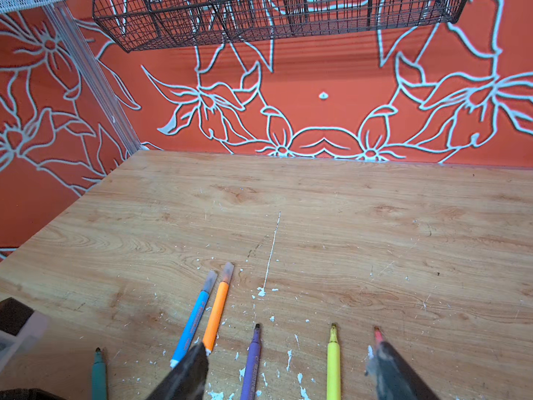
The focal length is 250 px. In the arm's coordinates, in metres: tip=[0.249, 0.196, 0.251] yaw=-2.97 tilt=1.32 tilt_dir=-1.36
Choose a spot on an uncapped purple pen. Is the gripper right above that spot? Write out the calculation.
Uncapped purple pen: pixel (249, 382)
Where the gripper would land: below the picture
Gap right in the picture ≈ -0.082 m
Gap up in the picture ≈ 0.058 m
Picture right, in the arm's axes = (cos(yaw), sin(yaw)) = (cos(-2.97), sin(-2.97)) = (-0.985, -0.171)
Picture up, in the arm's axes = (-sin(yaw), cos(yaw)) = (0.171, -0.985)
Move = gap right × picture right + gap up × picture up = -0.082 × (-0.985, -0.171) + 0.058 × (0.171, -0.985) = (0.091, -0.043) m
Goal = tip + move = (0.249, 0.196) + (0.091, -0.043) = (0.340, 0.153) m
Length of the move = √(0.091² + (-0.043)²) = 0.101 m
Lined up (within 0.02 m)? 0.101 ≥ 0.02, so no
